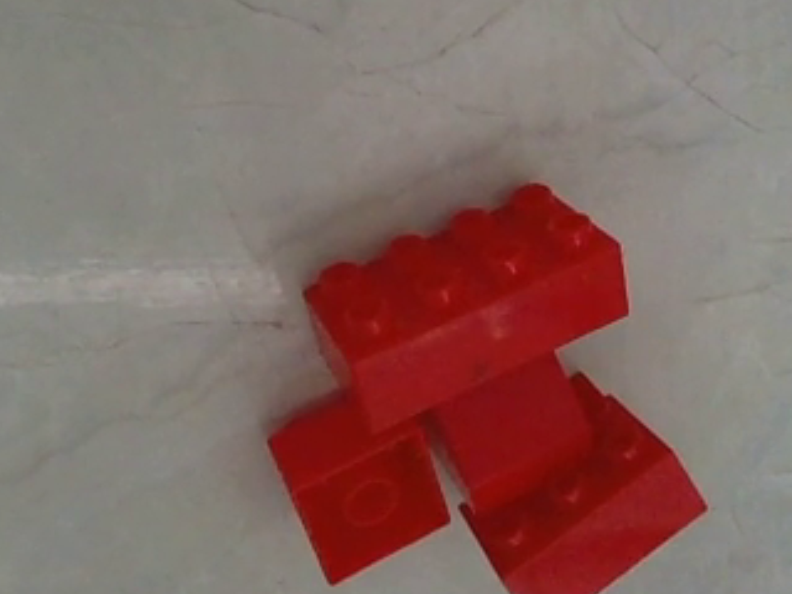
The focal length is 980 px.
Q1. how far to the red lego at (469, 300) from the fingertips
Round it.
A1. around 11 cm

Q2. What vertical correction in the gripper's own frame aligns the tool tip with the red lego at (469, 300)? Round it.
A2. down by 4 cm

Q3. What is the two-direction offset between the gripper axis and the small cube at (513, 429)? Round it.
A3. right by 3 cm / down by 8 cm

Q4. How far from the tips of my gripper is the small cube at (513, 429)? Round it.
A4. around 13 cm

